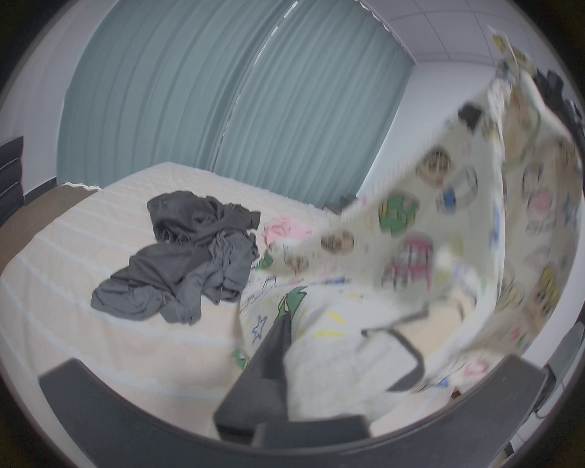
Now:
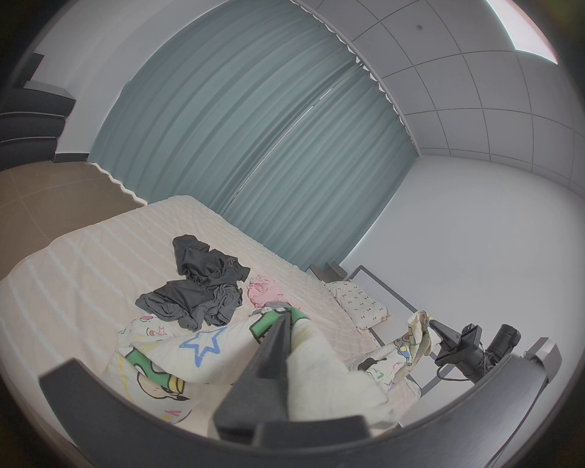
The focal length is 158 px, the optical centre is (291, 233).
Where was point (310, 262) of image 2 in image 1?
[324, 199]
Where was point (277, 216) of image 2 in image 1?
[274, 155]
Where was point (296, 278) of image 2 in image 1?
[317, 215]
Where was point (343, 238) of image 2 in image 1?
[354, 164]
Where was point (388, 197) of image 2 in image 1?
[393, 111]
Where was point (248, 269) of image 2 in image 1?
[257, 213]
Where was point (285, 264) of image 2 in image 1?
[299, 204]
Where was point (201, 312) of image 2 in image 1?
[193, 287]
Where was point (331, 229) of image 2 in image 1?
[339, 157]
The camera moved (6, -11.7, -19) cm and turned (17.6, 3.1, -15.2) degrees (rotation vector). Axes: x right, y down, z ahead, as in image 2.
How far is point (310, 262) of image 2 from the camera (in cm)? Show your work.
Same point in image 1: (324, 199)
Lens distortion: small
With the camera's turn undone = (324, 199) rotated by (-17.6, -3.1, 15.2) degrees = (316, 256)
Parallax in x = 316 - 310 = 6 px, too small to triangulate
Estimated depth ≈ 203.2 cm
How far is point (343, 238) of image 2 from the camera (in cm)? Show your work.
Same point in image 1: (354, 164)
Lens distortion: too large to triangulate
Estimated depth ≈ 205.3 cm
